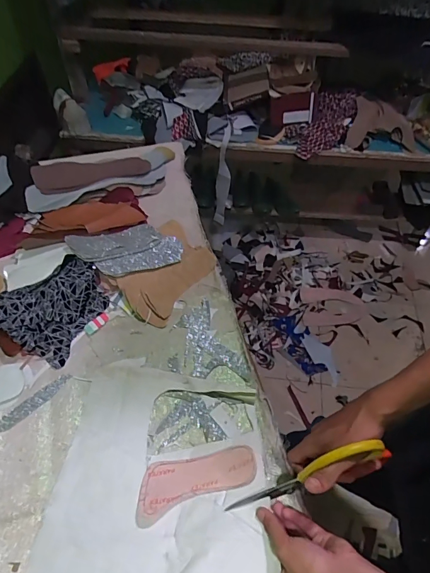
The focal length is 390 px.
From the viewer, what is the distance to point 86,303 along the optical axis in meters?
0.68

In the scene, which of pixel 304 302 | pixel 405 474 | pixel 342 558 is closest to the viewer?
pixel 342 558

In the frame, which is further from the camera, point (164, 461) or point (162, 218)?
point (162, 218)

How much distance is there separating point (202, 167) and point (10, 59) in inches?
38.61

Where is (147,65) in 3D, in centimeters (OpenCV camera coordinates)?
(-22.8, -74.5, 129.4)

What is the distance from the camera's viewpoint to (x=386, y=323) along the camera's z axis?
5.187 ft

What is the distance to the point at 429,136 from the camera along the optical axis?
1.20 meters

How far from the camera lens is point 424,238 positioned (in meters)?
1.83

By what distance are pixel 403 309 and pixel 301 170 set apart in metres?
0.73

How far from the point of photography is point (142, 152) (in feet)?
2.94

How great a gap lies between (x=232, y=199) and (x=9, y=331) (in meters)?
1.09

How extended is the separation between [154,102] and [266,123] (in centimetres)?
35.4

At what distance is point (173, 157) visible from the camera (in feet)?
3.04

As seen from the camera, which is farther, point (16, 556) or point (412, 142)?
point (412, 142)

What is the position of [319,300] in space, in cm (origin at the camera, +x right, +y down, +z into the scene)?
(44.4, 5.8, 163.9)

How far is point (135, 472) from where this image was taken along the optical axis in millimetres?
547

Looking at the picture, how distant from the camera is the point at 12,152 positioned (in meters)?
1.61

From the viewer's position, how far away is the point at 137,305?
2.300 ft

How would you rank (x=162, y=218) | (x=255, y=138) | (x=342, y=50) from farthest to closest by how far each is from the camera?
(x=255, y=138), (x=342, y=50), (x=162, y=218)

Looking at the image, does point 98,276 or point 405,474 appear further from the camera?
point 98,276

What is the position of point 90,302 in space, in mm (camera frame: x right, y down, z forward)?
(-221, 29, 684)

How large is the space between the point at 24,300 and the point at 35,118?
56.33 inches

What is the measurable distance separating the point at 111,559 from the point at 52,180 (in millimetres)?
718
